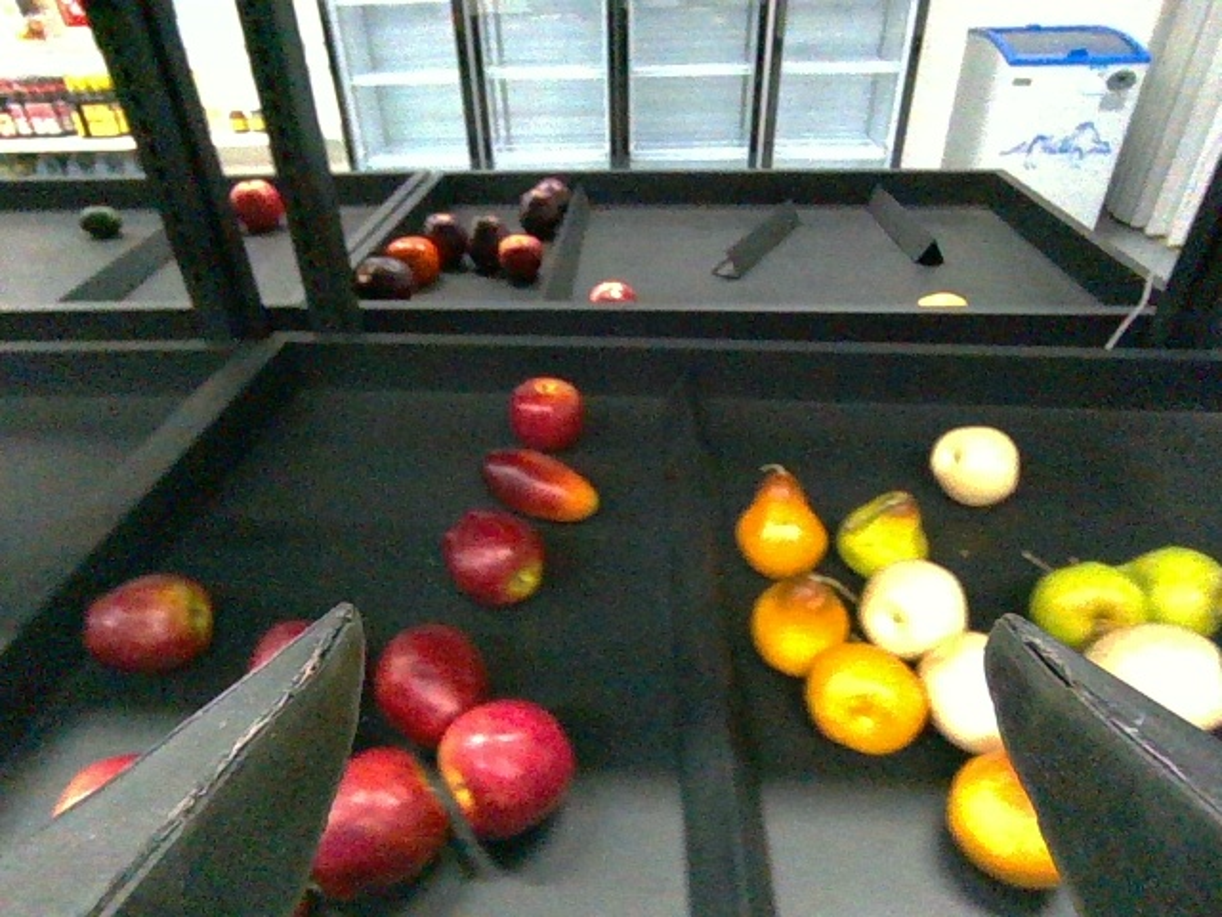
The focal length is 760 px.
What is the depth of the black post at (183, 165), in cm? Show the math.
Real size ≈ 7.9 cm
Edges: (147, 177), (216, 156)
Size in the image = √((216 - 147)² + (177 - 156)²) = 72 px
Depth = focal length × real size / size in the image = 760 × 7.9 / 72 = 83.4 cm
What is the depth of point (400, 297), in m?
1.185
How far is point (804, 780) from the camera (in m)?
0.508
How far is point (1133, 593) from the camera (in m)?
0.567
